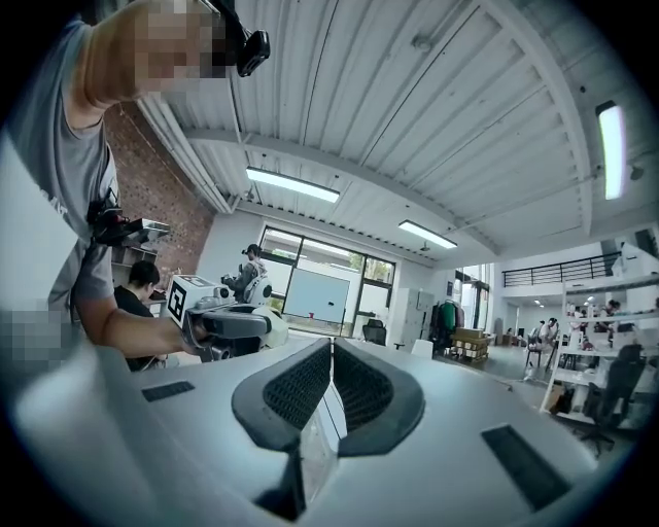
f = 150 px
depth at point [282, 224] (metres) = 3.45
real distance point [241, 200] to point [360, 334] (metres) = 4.29
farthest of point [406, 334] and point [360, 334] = point [360, 334]
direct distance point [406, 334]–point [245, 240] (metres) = 4.20
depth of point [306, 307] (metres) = 2.91
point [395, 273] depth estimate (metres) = 4.08
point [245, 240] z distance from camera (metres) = 3.17
